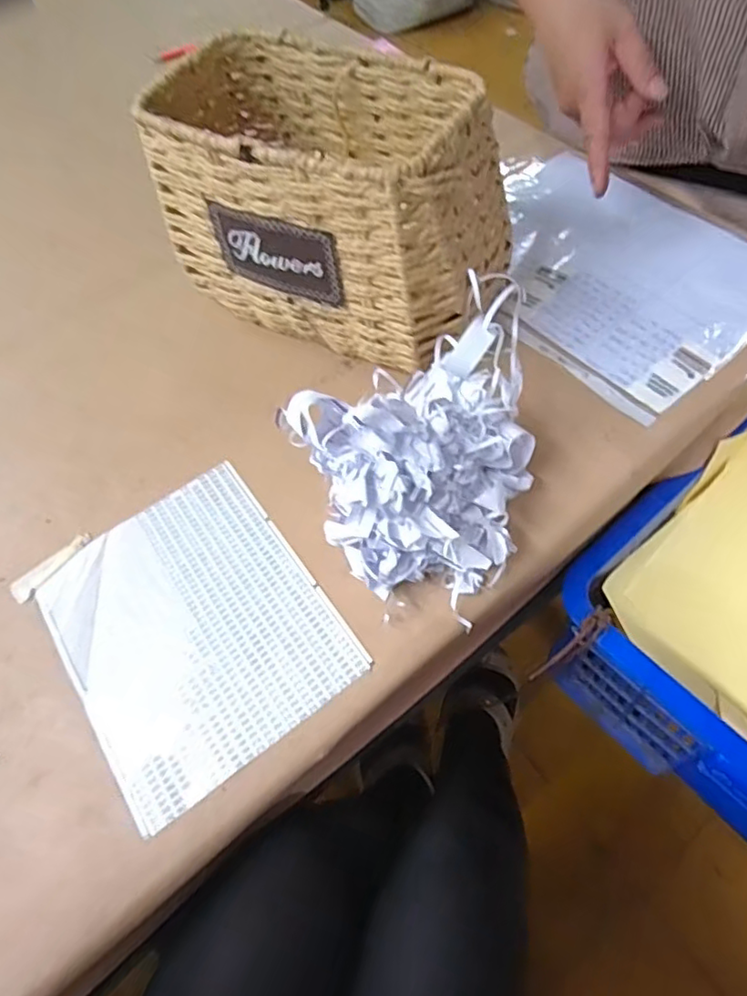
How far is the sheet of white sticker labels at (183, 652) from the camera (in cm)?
41.7
